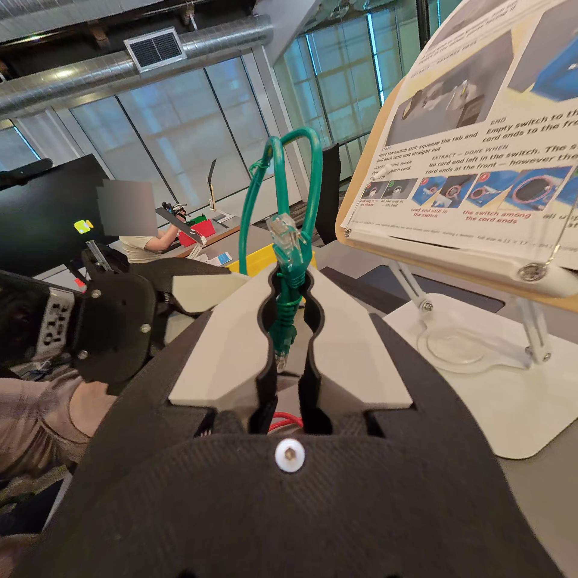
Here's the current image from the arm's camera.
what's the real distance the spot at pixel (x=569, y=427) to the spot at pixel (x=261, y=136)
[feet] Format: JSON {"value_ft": 18.9}
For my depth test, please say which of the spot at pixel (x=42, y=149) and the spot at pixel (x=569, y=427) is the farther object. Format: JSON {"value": "spot at pixel (x=42, y=149)"}
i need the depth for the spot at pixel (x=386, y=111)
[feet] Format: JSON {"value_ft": 1.1}
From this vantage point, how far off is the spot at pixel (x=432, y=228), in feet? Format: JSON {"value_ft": 0.7}
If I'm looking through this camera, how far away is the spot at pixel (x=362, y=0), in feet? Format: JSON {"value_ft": 13.2}
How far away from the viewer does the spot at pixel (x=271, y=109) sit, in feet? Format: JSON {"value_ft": 15.6}
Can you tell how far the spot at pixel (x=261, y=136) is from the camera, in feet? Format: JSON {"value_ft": 16.1}
